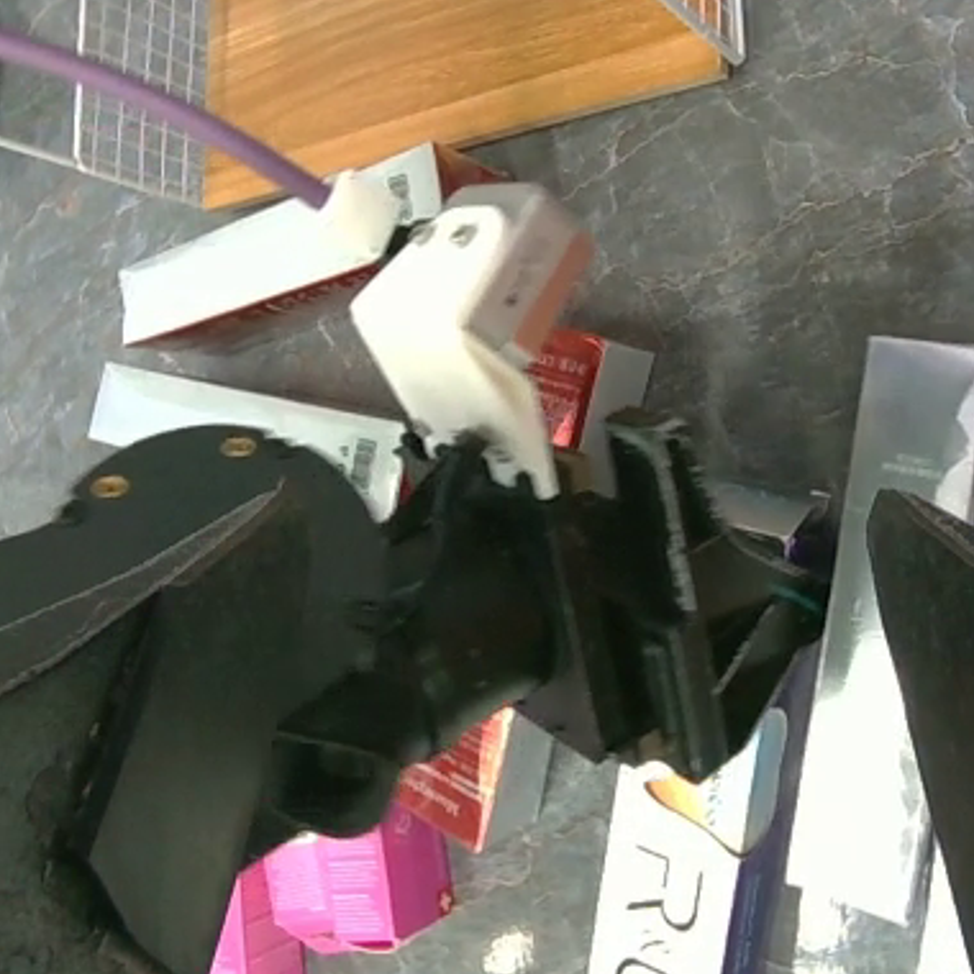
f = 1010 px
The side offset from the fingertips to the box at (293, 255) works out to 124 mm to the left.
Moving straight along its axis, the tool tip reaches the level of the box at (293, 255) after 228 mm.
